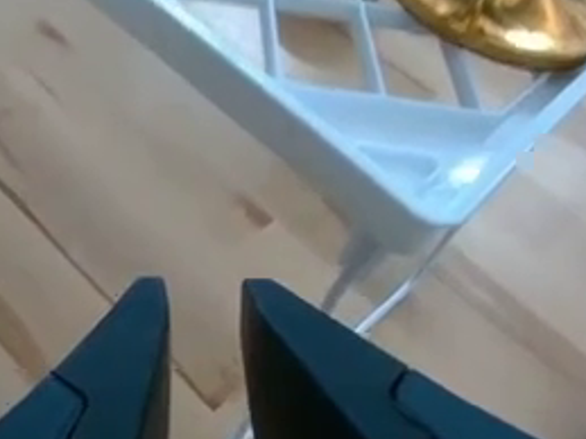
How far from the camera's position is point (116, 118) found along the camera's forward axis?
0.345m

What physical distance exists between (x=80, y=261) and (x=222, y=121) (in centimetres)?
11.1

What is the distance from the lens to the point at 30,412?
0.212 ft

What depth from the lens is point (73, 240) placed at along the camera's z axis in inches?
11.70

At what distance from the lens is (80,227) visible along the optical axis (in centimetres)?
30.2

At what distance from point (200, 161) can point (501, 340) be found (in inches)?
5.97

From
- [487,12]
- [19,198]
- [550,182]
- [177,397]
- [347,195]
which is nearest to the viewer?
[347,195]

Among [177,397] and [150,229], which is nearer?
[177,397]

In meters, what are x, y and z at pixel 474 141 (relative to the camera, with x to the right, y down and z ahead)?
(0.038, -0.017, 0.171)

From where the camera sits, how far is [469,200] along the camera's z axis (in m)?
0.152

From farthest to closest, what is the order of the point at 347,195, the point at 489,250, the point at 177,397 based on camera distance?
1. the point at 489,250
2. the point at 177,397
3. the point at 347,195

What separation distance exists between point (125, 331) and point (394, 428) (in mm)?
33

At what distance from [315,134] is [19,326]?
166mm

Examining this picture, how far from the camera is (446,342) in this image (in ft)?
1.073

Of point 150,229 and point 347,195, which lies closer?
point 347,195

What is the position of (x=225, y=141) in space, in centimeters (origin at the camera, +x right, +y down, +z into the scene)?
(-3.4, -3.8, 35.7)

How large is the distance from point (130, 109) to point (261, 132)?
0.666 feet

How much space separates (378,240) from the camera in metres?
0.158

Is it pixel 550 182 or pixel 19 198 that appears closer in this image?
pixel 19 198

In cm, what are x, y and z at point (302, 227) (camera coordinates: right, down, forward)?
(0.3, 0.3, 34.0)

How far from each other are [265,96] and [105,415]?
103 millimetres

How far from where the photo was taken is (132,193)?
321mm

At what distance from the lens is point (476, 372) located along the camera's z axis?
12.70 inches
